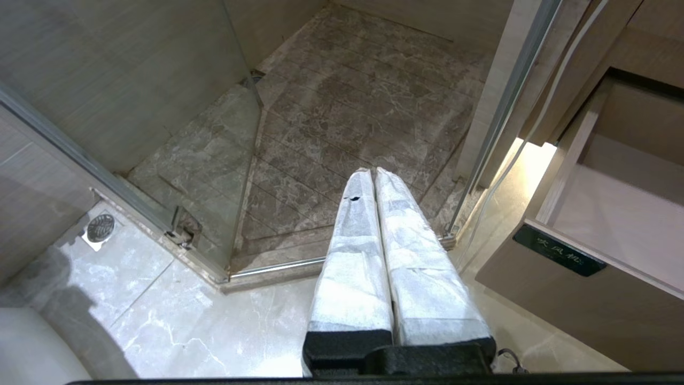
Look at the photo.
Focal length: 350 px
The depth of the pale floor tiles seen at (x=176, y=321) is 745mm.
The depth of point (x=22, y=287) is 790mm.
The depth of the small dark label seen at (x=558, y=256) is 433mm.
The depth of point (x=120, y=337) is 726mm.
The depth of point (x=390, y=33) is 1193mm.
